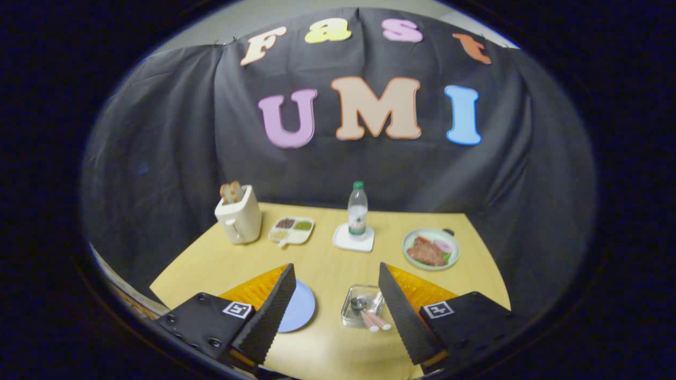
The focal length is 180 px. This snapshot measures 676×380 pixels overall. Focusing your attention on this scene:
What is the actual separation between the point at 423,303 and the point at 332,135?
706 mm

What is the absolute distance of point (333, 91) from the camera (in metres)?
0.60

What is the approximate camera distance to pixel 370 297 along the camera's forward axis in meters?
0.35

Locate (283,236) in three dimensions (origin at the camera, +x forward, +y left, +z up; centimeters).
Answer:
(61.2, 20.3, -19.3)

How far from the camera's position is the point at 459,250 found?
0.44 meters

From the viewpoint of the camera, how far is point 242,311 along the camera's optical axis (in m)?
0.06

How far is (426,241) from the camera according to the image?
1.643 feet

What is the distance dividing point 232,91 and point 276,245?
0.90 meters

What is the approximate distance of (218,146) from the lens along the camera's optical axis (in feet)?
2.74

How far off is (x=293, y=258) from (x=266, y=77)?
0.88 m

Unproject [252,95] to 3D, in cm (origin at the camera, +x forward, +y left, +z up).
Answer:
(66.0, 41.2, 53.1)

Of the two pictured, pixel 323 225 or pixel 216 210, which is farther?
pixel 323 225

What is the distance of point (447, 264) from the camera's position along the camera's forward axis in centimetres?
40.4

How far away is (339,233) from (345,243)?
0.197 feet

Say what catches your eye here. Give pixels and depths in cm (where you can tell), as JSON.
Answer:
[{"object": "clear plastic bottle", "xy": [357, 209]}, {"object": "white divided dish", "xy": [292, 230], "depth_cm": 64.3}, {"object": "cutlery holder", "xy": [362, 305], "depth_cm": 32.3}, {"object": "round pale green plate", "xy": [431, 248], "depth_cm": 46.8}, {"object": "cream toaster", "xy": [238, 217], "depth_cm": 53.8}, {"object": "white square coaster", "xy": [349, 241], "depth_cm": 58.8}]

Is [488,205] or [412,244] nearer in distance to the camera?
[412,244]

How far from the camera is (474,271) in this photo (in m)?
0.37

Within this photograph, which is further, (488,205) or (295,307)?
(488,205)
